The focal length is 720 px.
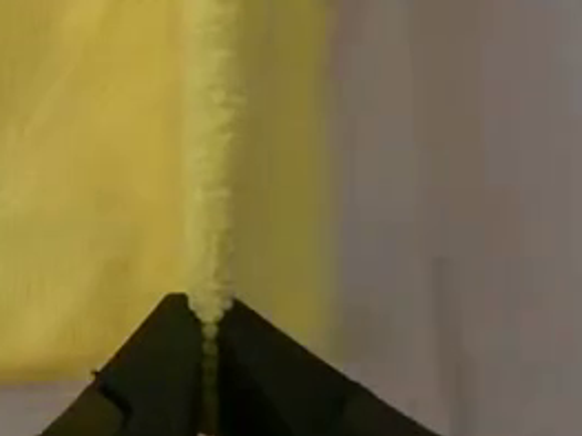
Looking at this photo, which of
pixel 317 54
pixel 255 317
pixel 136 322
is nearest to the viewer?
pixel 255 317

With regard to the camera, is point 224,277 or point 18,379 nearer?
point 224,277

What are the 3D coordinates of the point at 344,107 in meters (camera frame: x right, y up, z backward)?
(0.013, 0.029, -0.193)

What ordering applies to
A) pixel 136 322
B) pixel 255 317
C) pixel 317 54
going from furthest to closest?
pixel 317 54 → pixel 136 322 → pixel 255 317

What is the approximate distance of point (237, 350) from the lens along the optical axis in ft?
0.28

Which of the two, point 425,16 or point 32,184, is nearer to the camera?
point 32,184

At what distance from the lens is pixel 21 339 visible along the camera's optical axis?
17.0 centimetres

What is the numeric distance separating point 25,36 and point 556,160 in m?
0.14

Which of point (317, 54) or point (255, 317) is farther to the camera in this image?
point (317, 54)

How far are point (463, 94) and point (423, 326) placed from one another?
0.06 m

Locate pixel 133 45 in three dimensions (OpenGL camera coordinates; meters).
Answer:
(-0.041, 0.045, -0.181)

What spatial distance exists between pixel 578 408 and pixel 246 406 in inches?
5.07

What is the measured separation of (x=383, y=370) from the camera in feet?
0.60

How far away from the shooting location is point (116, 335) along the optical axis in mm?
171

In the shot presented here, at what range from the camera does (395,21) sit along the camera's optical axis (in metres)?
0.20

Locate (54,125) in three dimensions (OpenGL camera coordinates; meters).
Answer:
(-0.061, 0.024, -0.178)

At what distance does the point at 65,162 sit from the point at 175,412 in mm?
122

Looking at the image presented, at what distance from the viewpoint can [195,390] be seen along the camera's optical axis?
77 mm

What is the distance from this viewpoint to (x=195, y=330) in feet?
0.30

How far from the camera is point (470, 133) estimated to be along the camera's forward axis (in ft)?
0.64

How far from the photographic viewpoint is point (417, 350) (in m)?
0.18

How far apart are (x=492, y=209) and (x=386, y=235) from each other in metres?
0.03

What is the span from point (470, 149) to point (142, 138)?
0.08m
